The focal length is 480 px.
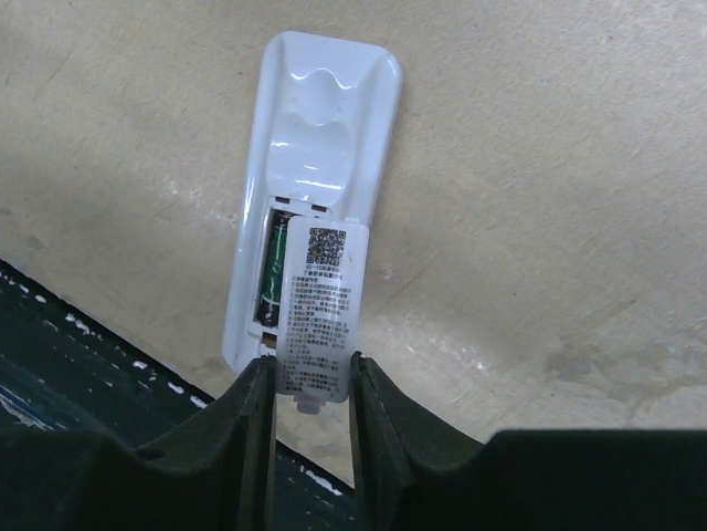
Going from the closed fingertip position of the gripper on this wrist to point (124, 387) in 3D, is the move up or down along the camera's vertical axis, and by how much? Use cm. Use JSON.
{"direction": "down", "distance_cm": 3.1}

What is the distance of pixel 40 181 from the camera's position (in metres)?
0.206

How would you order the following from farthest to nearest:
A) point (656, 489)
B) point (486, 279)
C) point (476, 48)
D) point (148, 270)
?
point (148, 270) → point (486, 279) → point (476, 48) → point (656, 489)

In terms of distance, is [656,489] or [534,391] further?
[534,391]

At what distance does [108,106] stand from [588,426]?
0.235m

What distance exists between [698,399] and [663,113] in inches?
4.24

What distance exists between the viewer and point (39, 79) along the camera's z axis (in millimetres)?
193

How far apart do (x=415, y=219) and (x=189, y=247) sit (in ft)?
0.317

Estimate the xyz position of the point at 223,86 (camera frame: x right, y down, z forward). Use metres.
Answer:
(-0.051, -0.069, 0.184)

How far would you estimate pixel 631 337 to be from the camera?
0.611ft

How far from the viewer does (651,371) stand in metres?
0.188

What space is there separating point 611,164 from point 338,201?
96 millimetres

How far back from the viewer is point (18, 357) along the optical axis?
229 millimetres

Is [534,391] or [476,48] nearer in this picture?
[476,48]

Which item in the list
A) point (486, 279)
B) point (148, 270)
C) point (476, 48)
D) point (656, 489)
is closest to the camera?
point (656, 489)

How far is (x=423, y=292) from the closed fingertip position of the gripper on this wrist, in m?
0.063

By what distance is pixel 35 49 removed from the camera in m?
0.190

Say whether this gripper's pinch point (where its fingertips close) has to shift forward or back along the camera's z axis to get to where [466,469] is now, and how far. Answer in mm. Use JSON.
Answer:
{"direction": "back", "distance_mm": 104}

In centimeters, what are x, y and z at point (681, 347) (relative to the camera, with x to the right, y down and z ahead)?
(12.1, 3.1, 18.5)

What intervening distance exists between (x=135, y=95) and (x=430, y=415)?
0.173m

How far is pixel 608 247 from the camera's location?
0.587 ft

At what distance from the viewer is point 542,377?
19.5 cm

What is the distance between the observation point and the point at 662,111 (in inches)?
6.52

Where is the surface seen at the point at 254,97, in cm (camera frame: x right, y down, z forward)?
(-3.8, -6.4, 18.3)

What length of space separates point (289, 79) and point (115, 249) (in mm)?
114

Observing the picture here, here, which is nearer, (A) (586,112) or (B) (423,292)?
(A) (586,112)

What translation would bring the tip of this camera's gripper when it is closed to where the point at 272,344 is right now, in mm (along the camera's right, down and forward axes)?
(-20, 3, 38)
